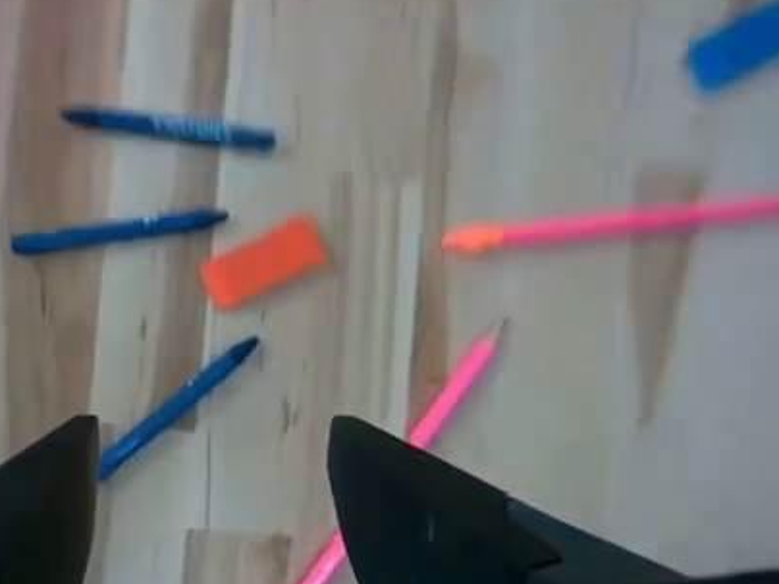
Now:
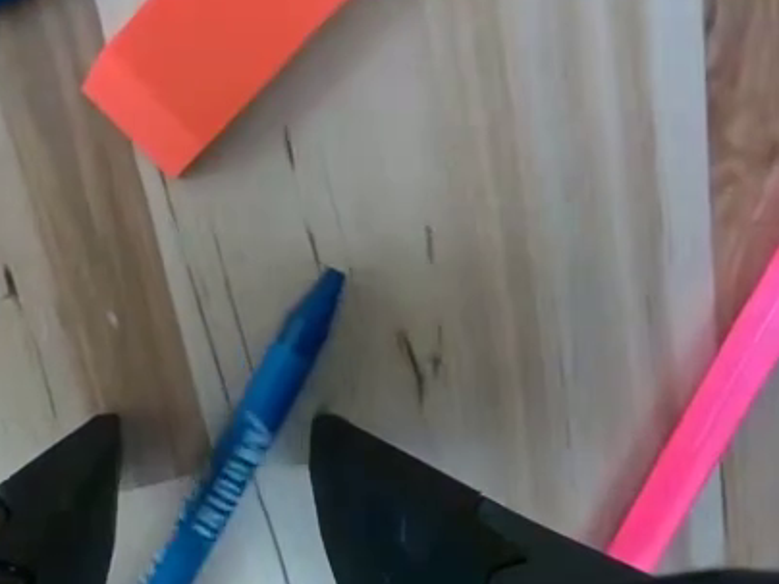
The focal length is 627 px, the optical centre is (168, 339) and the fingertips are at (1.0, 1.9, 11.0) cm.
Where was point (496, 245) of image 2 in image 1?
[329, 374]
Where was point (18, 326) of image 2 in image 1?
[139, 350]
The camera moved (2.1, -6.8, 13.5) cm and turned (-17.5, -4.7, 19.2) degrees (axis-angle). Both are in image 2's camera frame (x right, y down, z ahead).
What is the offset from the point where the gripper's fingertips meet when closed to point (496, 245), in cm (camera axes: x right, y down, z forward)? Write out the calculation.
Same point in image 1: (329, 374)
Lens distortion: small
With the camera's turn undone = (329, 374) rotated by (17.5, 4.7, -19.2) degrees = (362, 112)
Shift in x = 362 − 496 = -134 px
Pixels from centre = 362 − 168 = 194 px
Depth = (focal length × move right − pixels from centre × move ahead) / shift = (627 × 2.1 − 194 × 13.5) / (-134) = (1316.7 − 2619) / (-134) = -1302.3 / (-134) = 9.7 cm
Right of the camera = (x − centre x) × depth / focal length = (496 − 168) × 9.7 / 627 = 5.1 cm
Down from the camera = (y − centre y) × depth / focal length = (245 − 339) × 9.7 / 627 = -1.5 cm
From the fingertips = (right, down, depth) − fingertips = (5.1, -1.5, 9.7) − (1.0, 1.9, 11.0) = (4.1, -3.4, -1.3) cm
Between the fingers? no
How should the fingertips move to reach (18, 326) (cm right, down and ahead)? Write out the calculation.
Same point in image 1: (139, 350)
Lens distortion: small
With the camera's turn undone = (139, 350) rotated by (17.5, 4.7, -19.2) degrees = (162, 158)
Shift in y = 158 − 326 = -168 px
Pixels from centre = 158 − 339 = -181 px
Depth = (focal length × move down − pixels from centre × move ahead) / shift = (627 × (-6.8) − (-181) × 13.5) / (-168) = (-4263.6 − (-2443.5)) / (-168) = -1820.1 / (-168) = 10.8 cm
Right of the camera = (x − centre x) × depth / focal length = (18 − 168) × 10.8 / 627 = -2.6 cm
Down from the camera = (y − centre y) × depth / focal length = (326 − 339) × 10.8 / 627 = -0.2 cm
From the fingertips = (right, down, depth) − fingertips = (-2.6, -0.2, 10.8) − (1.0, 1.9, 11.0) = (-3.6, -2.1, -0.2) cm
Between the fingers? no
